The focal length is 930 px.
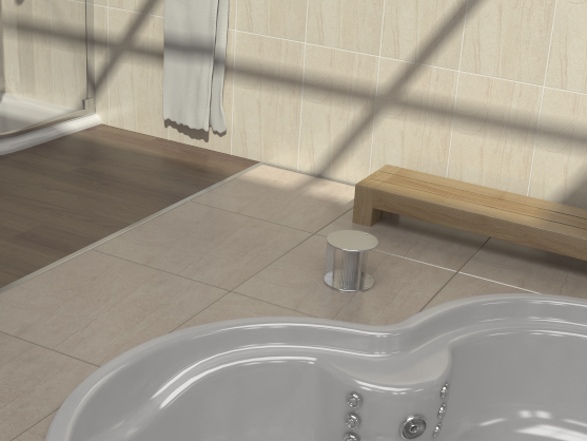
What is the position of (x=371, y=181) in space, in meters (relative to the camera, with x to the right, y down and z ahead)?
(0.26, -0.13, 3.15)

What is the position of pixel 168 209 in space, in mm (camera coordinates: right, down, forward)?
(-417, -39, 3192)

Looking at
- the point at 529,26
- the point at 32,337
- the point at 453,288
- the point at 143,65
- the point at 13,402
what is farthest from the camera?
the point at 143,65

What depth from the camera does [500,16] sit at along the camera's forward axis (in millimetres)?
3049

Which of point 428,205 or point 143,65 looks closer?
point 428,205

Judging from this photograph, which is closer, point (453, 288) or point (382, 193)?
point (453, 288)

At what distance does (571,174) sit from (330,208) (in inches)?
33.1

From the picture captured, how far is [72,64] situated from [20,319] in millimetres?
1652

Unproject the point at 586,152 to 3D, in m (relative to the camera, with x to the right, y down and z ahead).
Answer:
(0.98, -0.23, 3.05)

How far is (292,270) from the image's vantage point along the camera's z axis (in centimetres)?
281

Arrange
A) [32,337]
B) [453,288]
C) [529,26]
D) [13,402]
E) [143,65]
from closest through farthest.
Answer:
[13,402]
[32,337]
[453,288]
[529,26]
[143,65]

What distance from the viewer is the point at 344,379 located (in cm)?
237

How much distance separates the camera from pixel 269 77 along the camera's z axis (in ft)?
11.7

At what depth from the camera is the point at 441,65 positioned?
3208 millimetres

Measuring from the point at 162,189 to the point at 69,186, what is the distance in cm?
32

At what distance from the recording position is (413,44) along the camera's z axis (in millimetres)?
3233

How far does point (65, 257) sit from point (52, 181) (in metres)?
0.65

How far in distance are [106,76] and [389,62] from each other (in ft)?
4.23

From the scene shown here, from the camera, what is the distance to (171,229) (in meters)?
3.04

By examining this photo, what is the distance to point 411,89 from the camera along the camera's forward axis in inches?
130

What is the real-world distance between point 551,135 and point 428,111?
45 centimetres

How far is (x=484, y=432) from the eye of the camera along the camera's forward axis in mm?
2691

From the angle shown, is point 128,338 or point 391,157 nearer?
point 128,338
